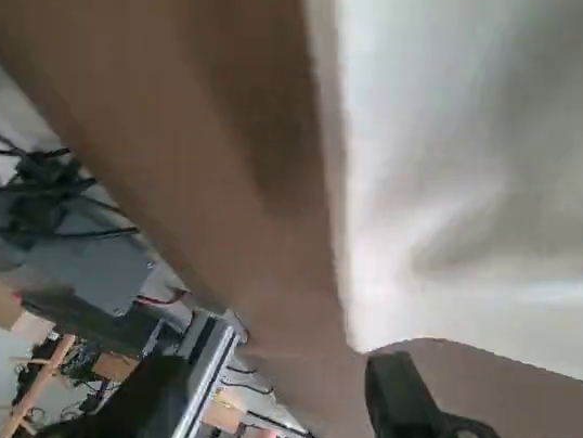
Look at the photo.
Between the point at (x=396, y=68) and the point at (x=167, y=197), the object deeper in the scene is the point at (x=167, y=197).
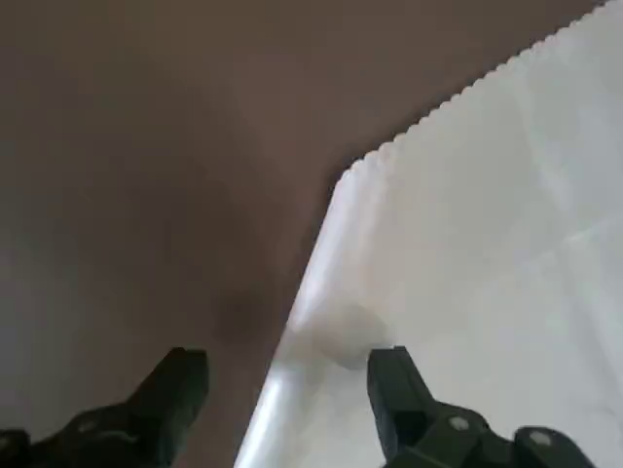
Between the point at (x=33, y=130) and the point at (x=218, y=435), the object deeper in the scene is the point at (x=218, y=435).
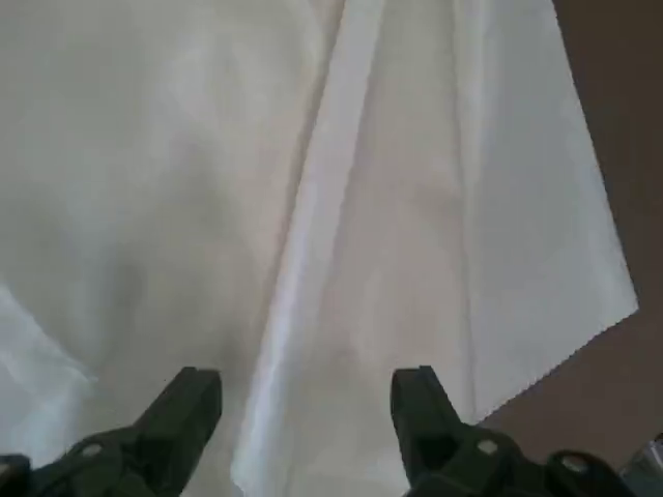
Between the point at (x=125, y=171) and the point at (x=390, y=383), the object deeper in the scene is the point at (x=390, y=383).
